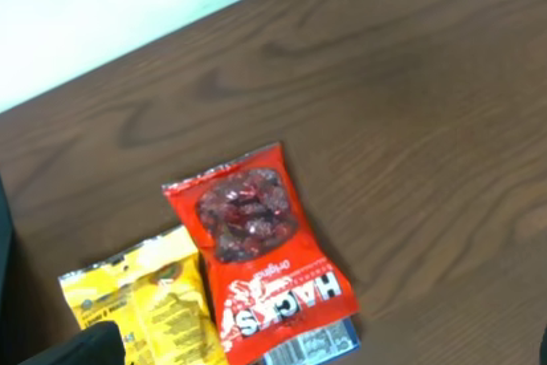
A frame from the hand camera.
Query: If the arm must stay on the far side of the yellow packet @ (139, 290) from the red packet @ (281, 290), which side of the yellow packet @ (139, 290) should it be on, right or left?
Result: left
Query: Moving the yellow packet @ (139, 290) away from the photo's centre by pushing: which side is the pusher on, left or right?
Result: right
